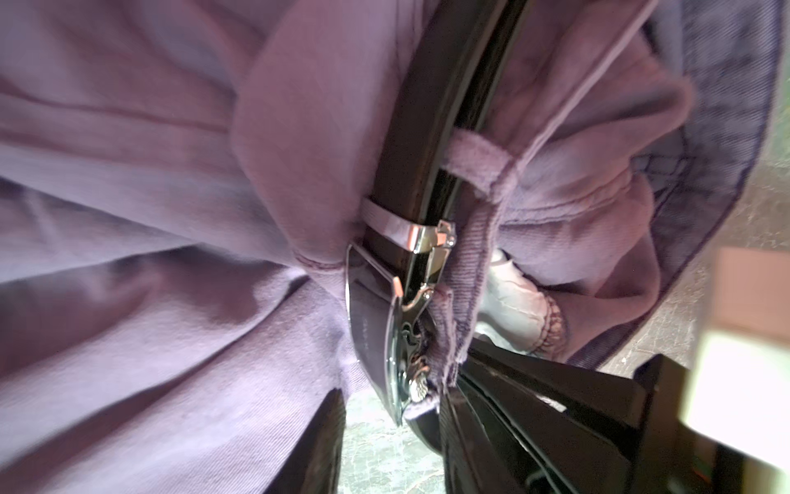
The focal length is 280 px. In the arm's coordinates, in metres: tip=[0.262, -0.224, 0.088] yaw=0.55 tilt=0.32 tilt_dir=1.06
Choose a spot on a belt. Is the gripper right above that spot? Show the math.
Belt: at (396, 261)
Going straight down, the gripper lands at: (387, 384)
Offset right in the picture: about 0.003 m
Offset up in the picture: about 0.045 m
Picture right, in the arm's axes = (cos(yaw), sin(yaw)) = (cos(0.55), sin(0.55)) = (0.853, 0.523)
Picture up, in the arm's axes = (-sin(yaw), cos(yaw)) = (-0.523, 0.853)
Move = offset right * picture right + offset up * picture up = 0.003 * (0.853, 0.523) + 0.045 * (-0.523, 0.853) = (-0.021, 0.040) m
New position = tip + move = (0.262, -0.224) + (-0.021, 0.040) = (0.241, -0.184) m
Distance to move = sqrt((-0.021)^2 + 0.040^2) = 0.045 m
Lined up (within 0.02 m)? 0.045 >= 0.02, so no
